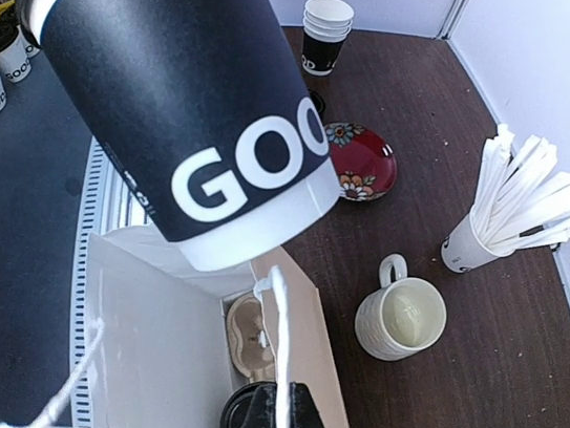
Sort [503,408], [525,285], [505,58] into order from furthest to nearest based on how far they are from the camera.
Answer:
[505,58], [525,285], [503,408]

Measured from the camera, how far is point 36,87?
0.594 m

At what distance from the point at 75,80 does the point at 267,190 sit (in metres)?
0.063

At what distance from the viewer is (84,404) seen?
14.48 inches

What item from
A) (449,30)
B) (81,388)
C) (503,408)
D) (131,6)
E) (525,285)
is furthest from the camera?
(449,30)

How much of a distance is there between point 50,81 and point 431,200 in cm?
78.8

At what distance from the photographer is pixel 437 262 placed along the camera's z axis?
52.1cm

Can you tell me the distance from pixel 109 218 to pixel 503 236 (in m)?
0.572

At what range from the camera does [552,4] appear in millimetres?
487

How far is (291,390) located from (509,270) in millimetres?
590

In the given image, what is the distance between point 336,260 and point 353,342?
11.9 centimetres

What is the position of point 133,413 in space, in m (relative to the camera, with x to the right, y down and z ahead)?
(-0.105, 0.141, 0.208)

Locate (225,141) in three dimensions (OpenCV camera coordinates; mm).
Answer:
(-15, -18, 87)

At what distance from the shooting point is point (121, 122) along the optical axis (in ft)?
0.280

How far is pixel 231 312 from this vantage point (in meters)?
0.414

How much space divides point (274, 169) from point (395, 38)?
85.7 centimetres

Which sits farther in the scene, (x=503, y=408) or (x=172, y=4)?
(x=503, y=408)

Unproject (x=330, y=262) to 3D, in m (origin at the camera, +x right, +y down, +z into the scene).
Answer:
(0.064, 0.069, 0.502)

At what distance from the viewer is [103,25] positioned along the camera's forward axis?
0.239ft

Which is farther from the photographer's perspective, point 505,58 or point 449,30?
point 449,30

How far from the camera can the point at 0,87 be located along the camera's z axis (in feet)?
1.740

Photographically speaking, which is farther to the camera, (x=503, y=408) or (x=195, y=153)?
(x=503, y=408)

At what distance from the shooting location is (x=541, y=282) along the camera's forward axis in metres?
0.524
